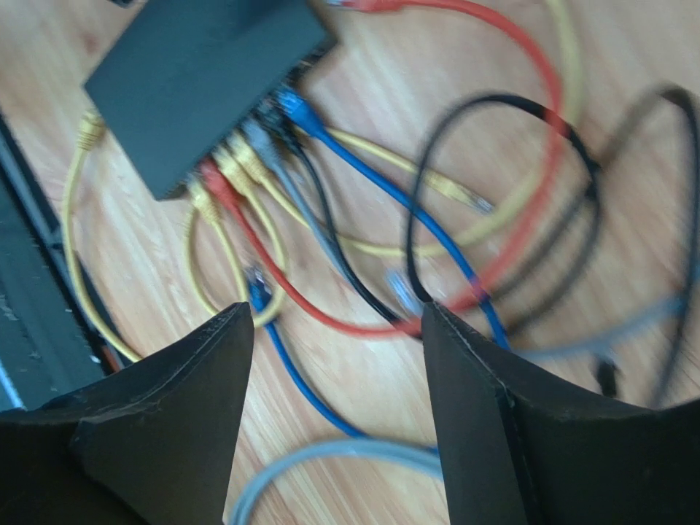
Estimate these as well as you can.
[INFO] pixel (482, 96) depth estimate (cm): 25.5
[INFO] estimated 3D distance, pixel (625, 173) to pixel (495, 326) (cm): 10.5
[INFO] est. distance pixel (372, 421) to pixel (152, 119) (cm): 25.0
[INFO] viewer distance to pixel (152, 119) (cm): 30.5
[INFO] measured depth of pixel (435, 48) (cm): 26.2
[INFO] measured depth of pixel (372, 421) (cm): 32.0
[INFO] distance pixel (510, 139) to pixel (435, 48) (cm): 6.6
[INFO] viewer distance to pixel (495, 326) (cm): 27.3
